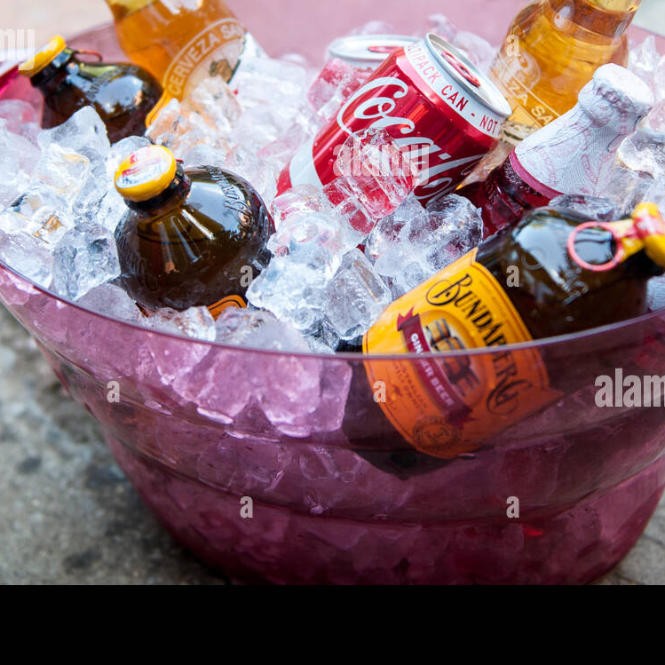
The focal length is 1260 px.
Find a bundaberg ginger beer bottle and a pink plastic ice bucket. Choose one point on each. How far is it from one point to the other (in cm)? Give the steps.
Bundaberg ginger beer bottle: pixel (495, 314), depth ~ 50.4 cm
Pink plastic ice bucket: pixel (449, 506), depth ~ 56.3 cm
Difference across the image ~ 9.2 cm
Depth difference = 56.3 - 50.4 = 5.9 cm
Straight-line distance = sqrt(difference across the image**2 + depth difference**2) = sqrt(9.2**2 + 5.9**2) = 10.9 cm
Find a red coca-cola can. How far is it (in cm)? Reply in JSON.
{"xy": [414, 119], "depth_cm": 57.0}
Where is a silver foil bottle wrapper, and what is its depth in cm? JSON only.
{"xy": [587, 131], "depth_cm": 55.9}
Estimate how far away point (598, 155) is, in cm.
56.5
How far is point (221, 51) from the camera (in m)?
0.687
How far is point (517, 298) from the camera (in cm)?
50.6
